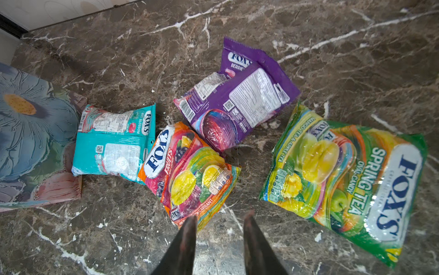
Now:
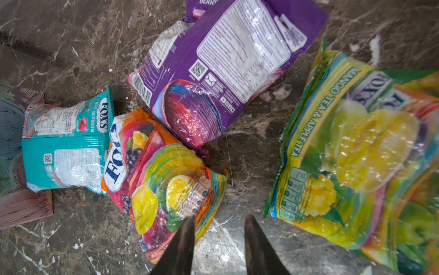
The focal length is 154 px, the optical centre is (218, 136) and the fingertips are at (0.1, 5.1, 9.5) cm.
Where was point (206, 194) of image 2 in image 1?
[228, 177]
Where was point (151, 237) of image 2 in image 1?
[185, 206]
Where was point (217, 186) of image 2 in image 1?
[235, 173]
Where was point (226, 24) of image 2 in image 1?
[247, 83]
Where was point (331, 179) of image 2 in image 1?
[299, 176]
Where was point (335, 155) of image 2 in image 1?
[301, 162]
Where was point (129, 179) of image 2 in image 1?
[176, 166]
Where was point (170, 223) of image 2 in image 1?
[202, 195]
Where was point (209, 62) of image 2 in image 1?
[235, 102]
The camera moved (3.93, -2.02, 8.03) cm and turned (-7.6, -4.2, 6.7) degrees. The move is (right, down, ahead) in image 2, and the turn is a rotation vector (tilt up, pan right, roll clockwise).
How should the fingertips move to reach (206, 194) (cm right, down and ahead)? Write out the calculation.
In image 1: (228, 177)
Lens distortion: small
Corrected for the turn = (228, 177) rotated by (7.6, 4.2, -6.7) degrees = (242, 154)
Shift in y = 154 - 194 = -40 px
Pixels from centre = 154 - 136 = 18 px
Depth = (focal length · move down - pixels from centre · move ahead) / shift = (154 · (-2.02) - 18 · 8.03) / (-40) = (-311.08 - 144.54) / (-40) = -455.62 / (-40) = 11.4 cm
Right of the camera ≈ -0.9 cm
Down from the camera ≈ 4.0 cm
From the fingertips = (right, down, depth) - fingertips = (-0.9, 4.0, 11.4) - (0.1, 5.1, 9.5) = (-1.0, -1.1, 1.9) cm
Between the fingers? no
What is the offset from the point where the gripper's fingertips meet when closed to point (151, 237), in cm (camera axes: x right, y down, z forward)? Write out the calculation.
In image 1: (185, 206)
Lens distortion: small
Corrected for the turn = (185, 206) rotated by (7.6, 4.2, -6.7) degrees = (205, 185)
Shift in x = 205 - 151 = 54 px
Pixels from centre = 205 - 218 = -13 px
Depth = (focal length · move right - pixels from centre · move ahead) / shift = (154 · 3.93 - (-13) · 8.03) / 54 = (605.22 - (-104.39)) / 54 = 709.61 / 54 = 13.1 cm
Right of the camera ≈ -5.8 cm
Down from the camera ≈ 8.0 cm
From the fingertips = (right, down, depth) - fingertips = (-5.8, 8.0, 13.1) - (0.1, 5.1, 9.5) = (-5.9, 2.9, 3.6) cm
Between the fingers? no
